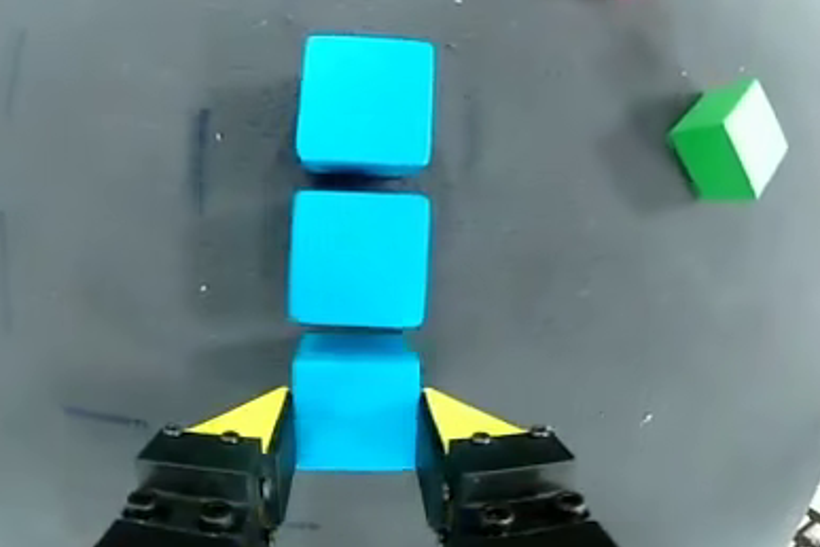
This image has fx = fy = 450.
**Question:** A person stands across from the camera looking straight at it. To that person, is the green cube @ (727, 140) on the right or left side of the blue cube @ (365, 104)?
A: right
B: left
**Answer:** B

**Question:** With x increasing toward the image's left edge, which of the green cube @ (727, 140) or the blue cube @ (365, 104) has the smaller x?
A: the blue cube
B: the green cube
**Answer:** B

